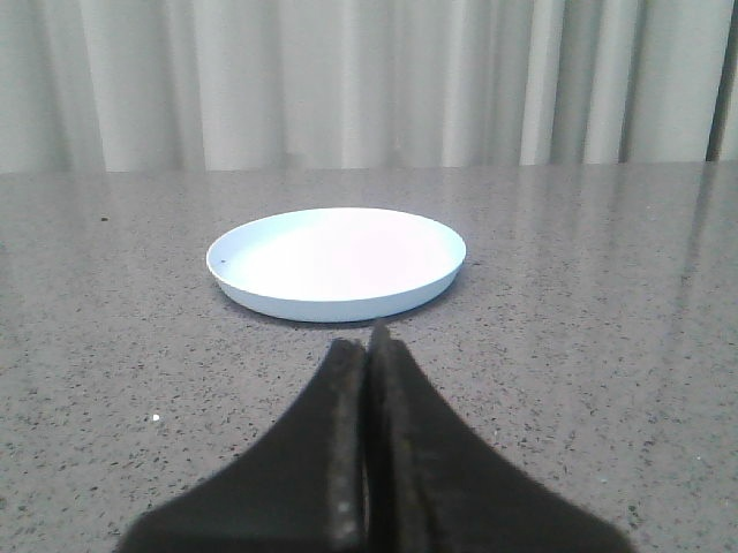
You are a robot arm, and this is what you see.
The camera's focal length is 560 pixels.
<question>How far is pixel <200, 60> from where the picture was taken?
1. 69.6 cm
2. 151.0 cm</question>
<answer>1</answer>
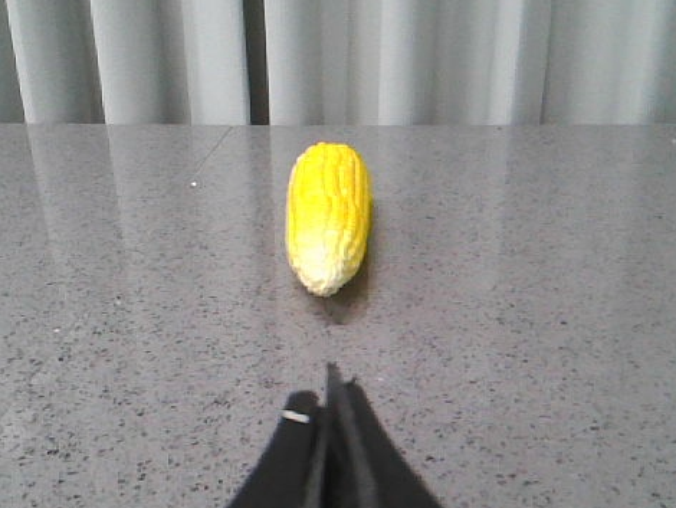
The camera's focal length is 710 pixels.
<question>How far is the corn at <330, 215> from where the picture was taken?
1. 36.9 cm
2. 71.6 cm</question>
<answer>1</answer>
